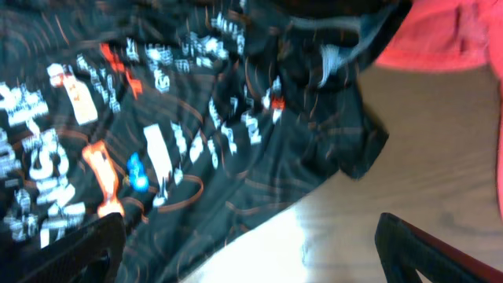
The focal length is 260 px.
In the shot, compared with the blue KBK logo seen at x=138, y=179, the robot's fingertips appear lower.
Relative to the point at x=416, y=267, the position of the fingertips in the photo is higher.
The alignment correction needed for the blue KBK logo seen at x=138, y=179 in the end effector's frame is 13 cm left and 9 cm down.
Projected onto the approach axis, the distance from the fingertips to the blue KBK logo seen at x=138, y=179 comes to 18 cm.
